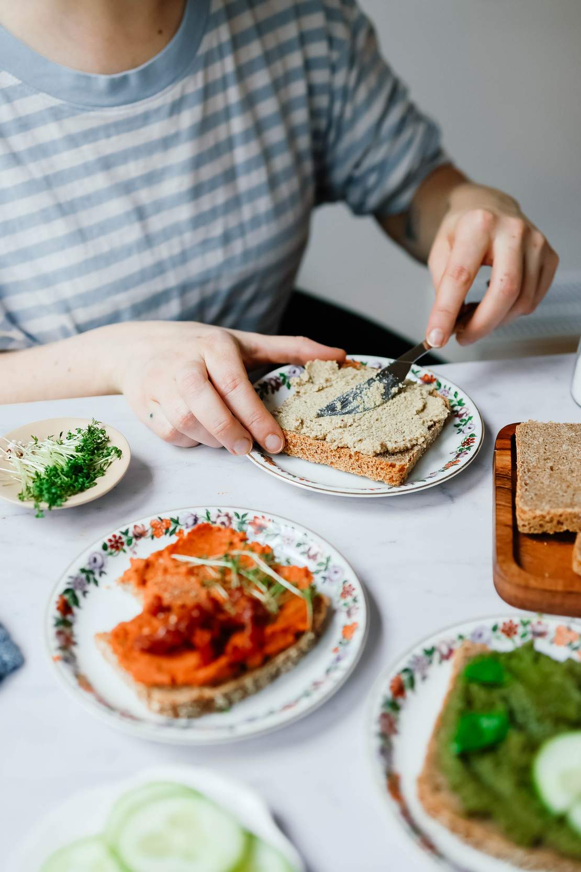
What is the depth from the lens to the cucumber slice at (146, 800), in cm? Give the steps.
Edge pixels: (108, 841), (190, 788)
True size parallel to the image plane ≈ 5.3 cm
Size in pixels = sqrt((190 - 108)^2 + (841 - 788)^2) = 98 px
Focal length ≈ 1040 px
Depth = focal length * true size / size in pixels = 1040 * 5.3 / 98 = 56.2 cm
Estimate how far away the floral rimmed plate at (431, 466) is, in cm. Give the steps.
Edge pixels: (258, 395), (482, 419)
True size parallel to the image plane ≈ 17.1 cm
Size in pixels = sqrt((482 - 258)^2 + (419 - 395)^2) = 225 px
Depth = focal length * true size / size in pixels = 1040 * 17.1 / 225 = 79.0 cm
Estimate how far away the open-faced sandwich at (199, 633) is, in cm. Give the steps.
Edge pixels: (137, 693), (309, 569)
True size parallel to the image plane ≈ 12.7 cm
Size in pixels = sqrt((309 - 137)^2 + (693 - 569)^2) = 212 px
Depth = focal length * true size / size in pixels = 1040 * 12.7 / 212 = 62.3 cm
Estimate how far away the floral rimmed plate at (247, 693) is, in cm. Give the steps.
Edge pixels: (45, 625), (369, 625)
True size parallel to the image plane ≈ 20.2 cm
Size in pixels = 369 - 45 = 324 px
Depth = focal length * true size / size in pixels = 1040 * 20.2 / 324 = 64.8 cm
